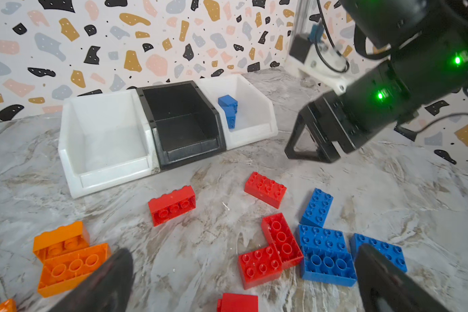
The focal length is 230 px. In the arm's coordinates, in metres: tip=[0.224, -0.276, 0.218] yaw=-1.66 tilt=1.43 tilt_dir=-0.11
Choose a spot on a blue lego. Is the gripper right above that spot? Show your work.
Blue lego: pixel (322, 238)
Where the gripper would land: below the image
Offset right in the image ≈ 0.136 m
Offset up in the image ≈ 0.133 m
Image right, in the arm's axes = (cos(yaw), sin(yaw)) = (cos(-1.66), sin(-1.66)) = (-0.089, -0.996)
Image up, in the arm's axes = (-sin(yaw), cos(yaw)) = (0.996, -0.089)
Move = offset right × image right + offset up × image up = 0.136 × (-0.089, -0.996) + 0.133 × (0.996, -0.089) = (0.120, -0.147) m
New position = tip + move = (0.224, -0.276) + (0.120, -0.147) = (0.344, -0.423) m
Distance to move = √(0.120² + (-0.147)²) = 0.190 m
Lined up (within 0.02 m)? 0.190 ≥ 0.02, so no
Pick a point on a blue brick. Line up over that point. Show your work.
Blue brick: pixel (315, 213)
Where the gripper would land: below the image
Offset right in the image ≈ 0.136 m
Offset up in the image ≈ 0.171 m
Image right, in the arm's axes = (cos(yaw), sin(yaw)) = (cos(-1.66), sin(-1.66)) = (-0.089, -0.996)
Image up, in the arm's axes = (-sin(yaw), cos(yaw)) = (0.996, -0.089)
Move = offset right × image right + offset up × image up = 0.136 × (-0.089, -0.996) + 0.171 × (0.996, -0.089) = (0.158, -0.151) m
New position = tip + move = (0.224, -0.276) + (0.158, -0.151) = (0.382, -0.427) m
Distance to move = √(0.158² + (-0.151)²) = 0.219 m
Already lined up (within 0.02 m)? 0.219 ≥ 0.02, so no
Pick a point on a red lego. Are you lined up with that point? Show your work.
Red lego: pixel (174, 203)
Where the gripper would land: below the image
Offset right in the image ≈ -0.075 m
Offset up in the image ≈ 0.164 m
Image right, in the arm's axes = (cos(yaw), sin(yaw)) = (cos(-1.66), sin(-1.66)) = (-0.089, -0.996)
Image up, in the arm's axes = (-sin(yaw), cos(yaw)) = (0.996, -0.089)
Move = offset right × image right + offset up × image up = -0.075 × (-0.089, -0.996) + 0.164 × (0.996, -0.089) = (0.170, 0.060) m
New position = tip + move = (0.224, -0.276) + (0.170, 0.060) = (0.394, -0.216) m
Distance to move = √(0.170² + 0.060²) = 0.180 m
Lined up (within 0.02 m)? 0.180 ≥ 0.02, so no
